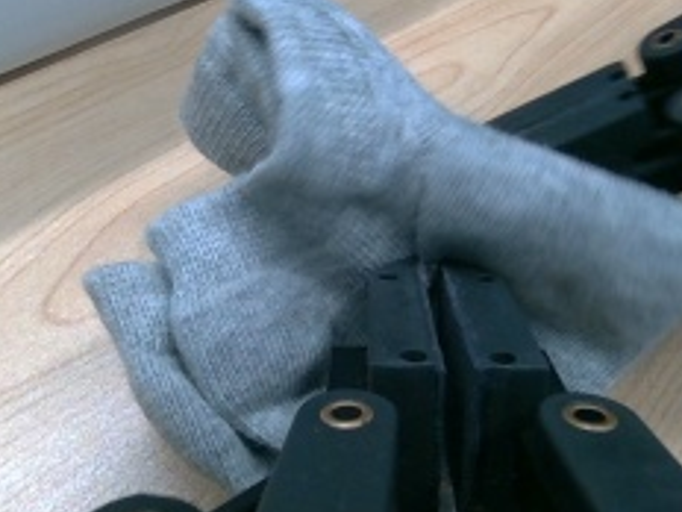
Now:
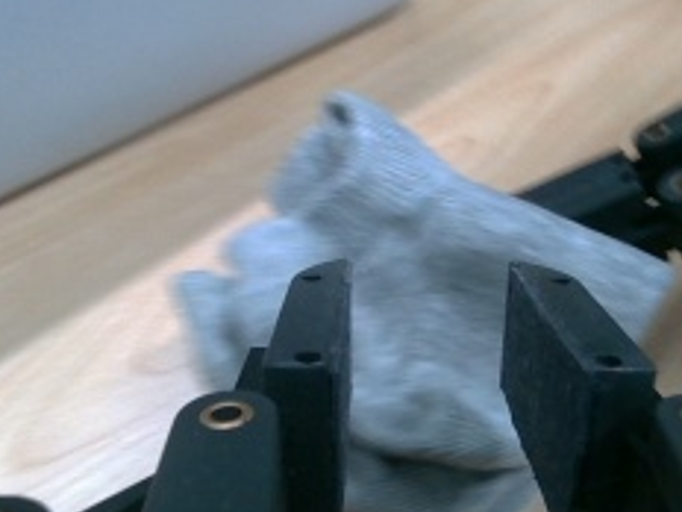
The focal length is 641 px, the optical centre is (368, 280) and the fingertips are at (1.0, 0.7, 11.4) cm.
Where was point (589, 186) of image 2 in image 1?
[577, 107]
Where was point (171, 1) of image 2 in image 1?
out of view
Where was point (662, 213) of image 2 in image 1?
[673, 141]
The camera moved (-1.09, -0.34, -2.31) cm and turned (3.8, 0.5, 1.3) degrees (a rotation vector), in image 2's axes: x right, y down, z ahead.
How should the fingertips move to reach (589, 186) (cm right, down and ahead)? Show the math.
In image 1: (577, 107)
Lens distortion: small
Corrected for the turn = (577, 107) rotated by (-3.8, -0.5, -1.3) degrees = (564, 148)
Parallax in y = 148 − 186 = -38 px
Pixels from centre = 148 − 280 = -132 px
Depth = (focal length × move down − pixels from centre × move ahead) / parallax = (641 × (-0.34) − (-132) × (-2.31)) / (-38) = (-217.94 − 304.92) / (-38) = -522.86 / (-38) = 13.8 cm
Right of the camera = (x − centre x) × depth / focal length = (589 − 368) × 13.8 / 641 = 4.8 cm
Down from the camera = (y − centre y) × depth / focal length = (186 − 280) × 13.8 / 641 = -2.0 cm
Offset = (right, down, depth) − fingertips = (4.8, -2.0, 13.8) − (1.0, 0.7, 11.4) = (3.8, -2.7, 2.4) cm
Between the fingers? no
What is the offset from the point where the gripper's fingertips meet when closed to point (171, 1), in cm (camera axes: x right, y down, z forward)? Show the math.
In image 1: out of view, so can't triangulate
Depth by eye ≈ 16.7 cm
Right of the camera = (x − centre x) × depth / focal length = (171 − 368) × 16.7 / 641 = -5.1 cm
Down from the camera = (y − centre y) × depth / focal length = (1 − 280) × 16.7 / 641 = -7.3 cm
Offset = (right, down, depth) − fingertips = (-5.1, -7.3, 16.7) − (1.0, 0.7, 11.4) = (-6.1, -8.0, 5.3) cm
Between the fingers? no
